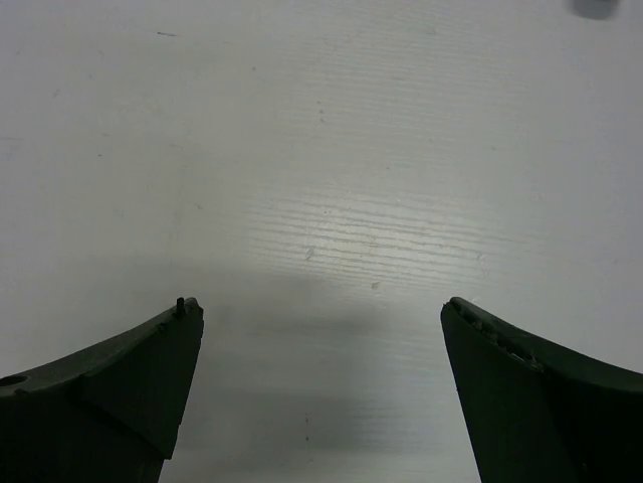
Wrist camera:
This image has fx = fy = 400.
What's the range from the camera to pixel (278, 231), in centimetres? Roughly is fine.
about 21 cm
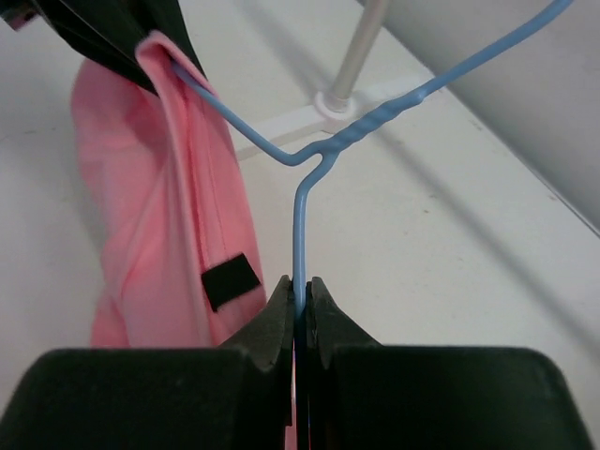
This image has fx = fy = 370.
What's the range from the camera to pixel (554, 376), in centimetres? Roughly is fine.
about 3 cm
